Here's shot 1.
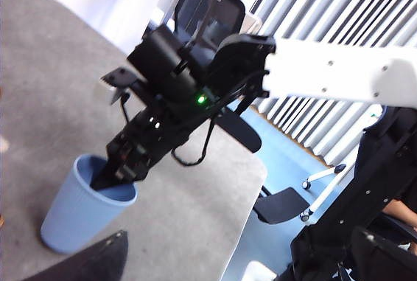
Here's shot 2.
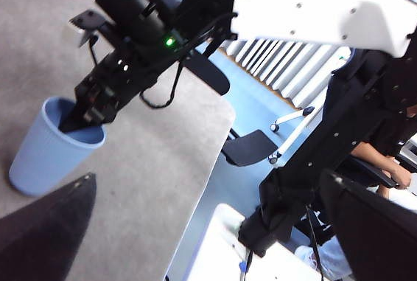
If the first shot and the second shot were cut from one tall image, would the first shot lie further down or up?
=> up
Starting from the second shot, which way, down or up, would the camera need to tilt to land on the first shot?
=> up
